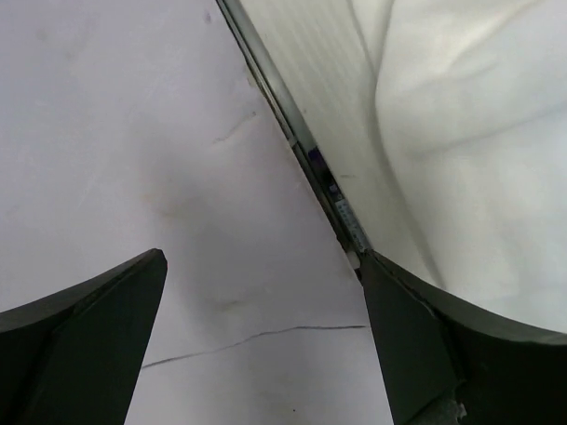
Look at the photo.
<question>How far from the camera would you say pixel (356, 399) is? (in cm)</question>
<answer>20.9 centimeters</answer>
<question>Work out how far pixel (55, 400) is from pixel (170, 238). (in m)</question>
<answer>0.141 meters</answer>
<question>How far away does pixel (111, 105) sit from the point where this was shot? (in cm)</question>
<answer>19.4 centimeters</answer>
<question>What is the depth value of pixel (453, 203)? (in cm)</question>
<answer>15.7 centimeters</answer>
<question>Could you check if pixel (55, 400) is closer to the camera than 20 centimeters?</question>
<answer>Yes</answer>
